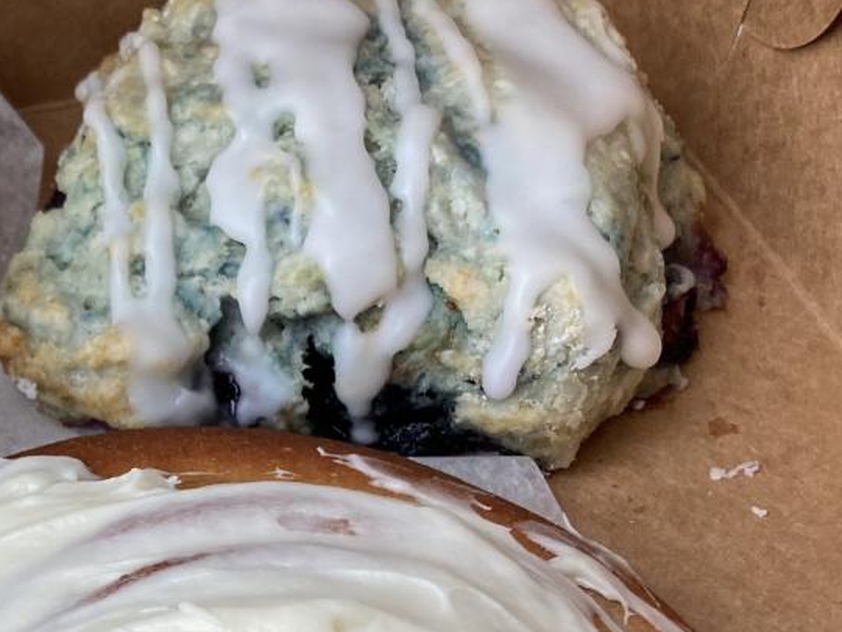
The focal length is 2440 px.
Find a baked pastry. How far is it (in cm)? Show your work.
Pixel: (360, 219)
Edges: (36, 225), (697, 213)
Apparent span = sqrt((697 - 36)**2 + (225 - 213)**2) = 661 px
True span ~ 9.3 cm
Distance = focal length * true span / apparent span = 2440 * 9.3 / 661 = 34.3 cm
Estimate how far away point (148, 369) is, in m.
0.344
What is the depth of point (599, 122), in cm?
34.4
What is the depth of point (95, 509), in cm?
29.3
